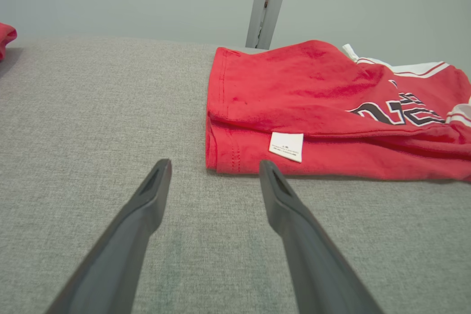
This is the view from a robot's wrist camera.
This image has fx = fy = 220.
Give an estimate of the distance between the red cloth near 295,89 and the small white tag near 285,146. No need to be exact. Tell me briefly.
112 millimeters
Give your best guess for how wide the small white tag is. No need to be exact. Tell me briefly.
Roughly 27 millimeters.
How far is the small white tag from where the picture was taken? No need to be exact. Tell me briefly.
Maybe 176 millimeters.
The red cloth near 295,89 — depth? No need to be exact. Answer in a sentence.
The red cloth near 295,89 sits about 254 millimeters away.
